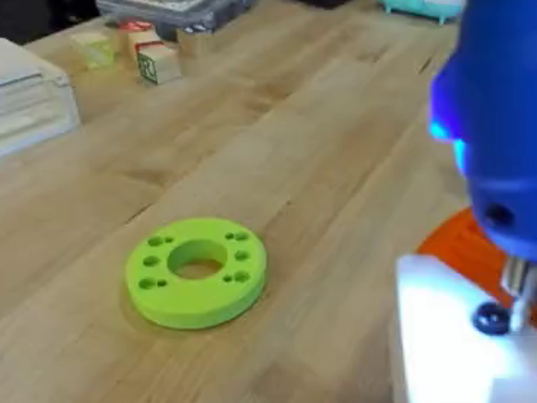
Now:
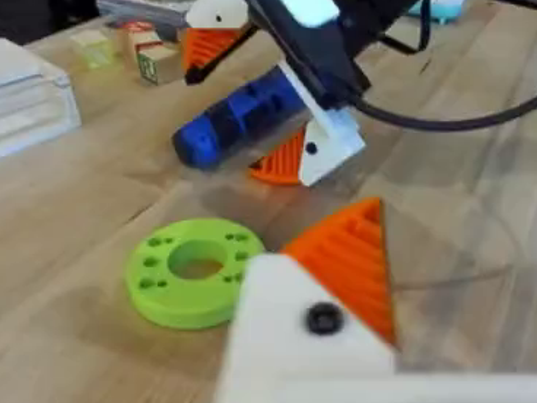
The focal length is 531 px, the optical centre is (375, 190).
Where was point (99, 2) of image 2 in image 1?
[99, 1]
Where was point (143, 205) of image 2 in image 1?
[143, 204]
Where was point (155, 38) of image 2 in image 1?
[155, 38]
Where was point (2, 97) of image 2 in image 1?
[1, 96]
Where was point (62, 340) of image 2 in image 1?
[61, 341]
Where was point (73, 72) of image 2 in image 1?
[73, 72]
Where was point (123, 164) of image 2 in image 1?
[123, 163]
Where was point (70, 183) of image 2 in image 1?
[70, 182]
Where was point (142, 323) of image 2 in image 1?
[142, 323]
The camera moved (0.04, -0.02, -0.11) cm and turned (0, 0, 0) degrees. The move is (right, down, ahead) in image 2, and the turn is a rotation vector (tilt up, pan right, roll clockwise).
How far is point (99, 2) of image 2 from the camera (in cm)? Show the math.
Match in image 1: (99, 1)
Lens distortion: small
Corrected for the turn = (99, 1) rotated by (0, 0, 0) degrees = (99, 1)
Shift in y = 1 - 2 = -1 px, too small to triangulate
Estimated depth ~ 66.2 cm
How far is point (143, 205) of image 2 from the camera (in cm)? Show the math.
Match in image 1: (143, 204)
Lens distortion: small
Corrected for the turn = (143, 204) rotated by (0, 0, 0) degrees = (143, 204)
Shift in y = 204 - 205 = -1 px, too small to triangulate
Estimated depth ~ 42.1 cm
